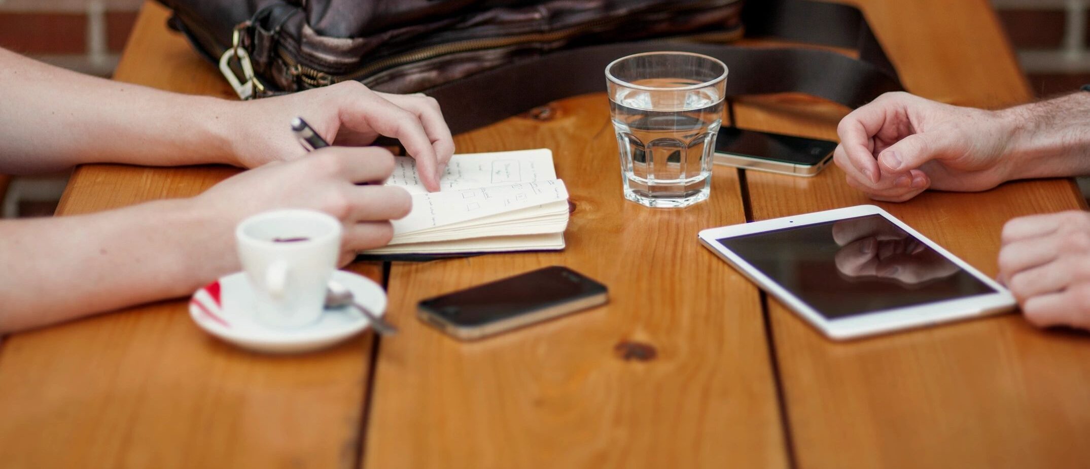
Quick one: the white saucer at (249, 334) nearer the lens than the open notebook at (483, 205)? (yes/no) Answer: Yes
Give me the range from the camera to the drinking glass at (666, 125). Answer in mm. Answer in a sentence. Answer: The drinking glass at (666, 125) lies at roughly 1107 mm from the camera.
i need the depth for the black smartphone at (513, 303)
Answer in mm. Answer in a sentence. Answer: The black smartphone at (513, 303) sits 967 mm from the camera.
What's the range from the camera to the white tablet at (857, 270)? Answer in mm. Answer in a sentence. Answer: The depth of the white tablet at (857, 270) is 1006 mm.
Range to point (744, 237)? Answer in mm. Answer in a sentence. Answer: From where the picture was taken, point (744, 237) is about 1063 mm away.
